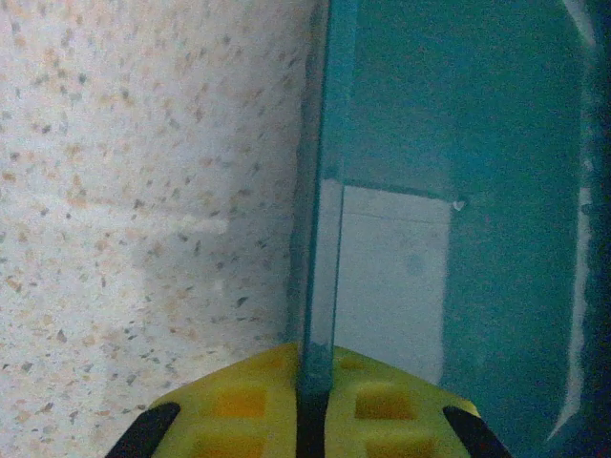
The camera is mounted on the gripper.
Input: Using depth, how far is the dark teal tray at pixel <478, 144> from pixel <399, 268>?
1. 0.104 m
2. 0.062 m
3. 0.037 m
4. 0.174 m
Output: 2
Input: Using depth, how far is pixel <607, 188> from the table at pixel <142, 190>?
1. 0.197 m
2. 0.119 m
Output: 1
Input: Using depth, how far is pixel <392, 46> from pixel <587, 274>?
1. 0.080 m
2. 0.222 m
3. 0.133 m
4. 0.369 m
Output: 3
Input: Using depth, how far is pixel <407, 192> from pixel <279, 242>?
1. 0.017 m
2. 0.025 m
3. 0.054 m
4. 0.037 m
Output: 3
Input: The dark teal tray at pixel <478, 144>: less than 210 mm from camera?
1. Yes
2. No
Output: 1
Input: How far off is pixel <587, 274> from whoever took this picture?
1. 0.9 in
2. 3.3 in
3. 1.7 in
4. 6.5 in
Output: 4
